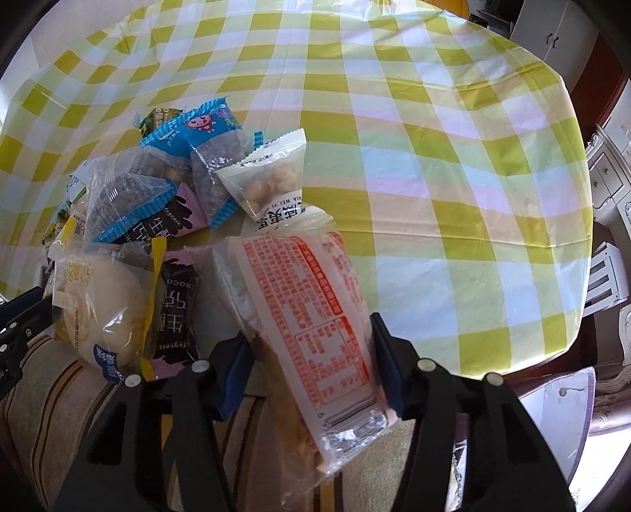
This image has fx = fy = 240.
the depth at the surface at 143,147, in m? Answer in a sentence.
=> The z-distance from the camera to the surface at 143,147 is 0.12 m.
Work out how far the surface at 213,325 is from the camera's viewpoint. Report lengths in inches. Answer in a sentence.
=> The z-distance from the camera to the surface at 213,325 is 5 in.
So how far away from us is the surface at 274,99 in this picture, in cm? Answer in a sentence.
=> The estimated depth of the surface at 274,99 from the camera is 23 cm.
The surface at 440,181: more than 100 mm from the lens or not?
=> Yes.
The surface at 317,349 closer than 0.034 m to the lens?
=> No.
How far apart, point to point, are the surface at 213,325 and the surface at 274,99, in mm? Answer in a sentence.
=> The 3D distance between the surface at 213,325 and the surface at 274,99 comes to 242 mm.
